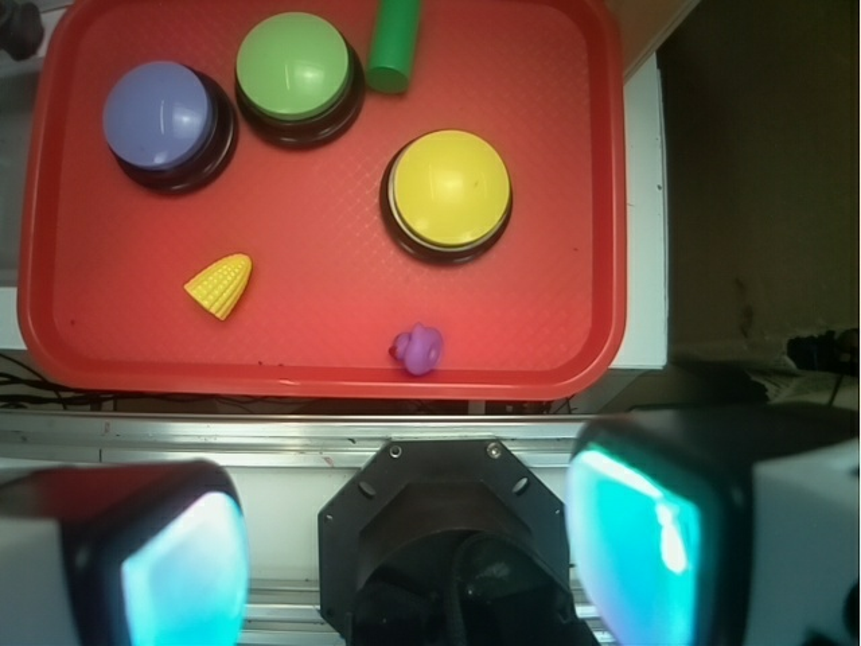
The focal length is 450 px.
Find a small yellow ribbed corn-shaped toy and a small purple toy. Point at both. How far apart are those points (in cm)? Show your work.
Small yellow ribbed corn-shaped toy: at (219, 285), depth ≈ 26.8 cm
Small purple toy: at (420, 349), depth ≈ 27.4 cm
Difference in the image plane ≈ 12.8 cm
Depth difference = 27.4 − 26.8 = 0.6 cm
Distance = √(difference in the image plane² + depth difference²) = √(12.8² + 0.6²) = 12.8 cm
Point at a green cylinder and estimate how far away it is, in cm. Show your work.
Position in the image: (394, 45)
Edges: (372, 42), (414, 48)
Apparent size = √((414 − 372)² + (48 − 42)²) = 42 px
True size ≈ 2.8 cm
Depth = focal length × true size ÷ apparent size = 450 × 2.8 ÷ 42 = 30.0 cm
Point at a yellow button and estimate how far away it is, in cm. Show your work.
Position in the image: (448, 187)
Edges: (401, 155), (501, 221)
Apparent size = √((501 − 401)² + (221 − 155)²) = 120 px
True size ≈ 7.1 cm
Depth = focal length × true size ÷ apparent size = 450 × 7.1 ÷ 120 = 26.6 cm
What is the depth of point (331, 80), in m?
0.264
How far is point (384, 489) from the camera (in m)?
0.258
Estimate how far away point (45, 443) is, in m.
0.279
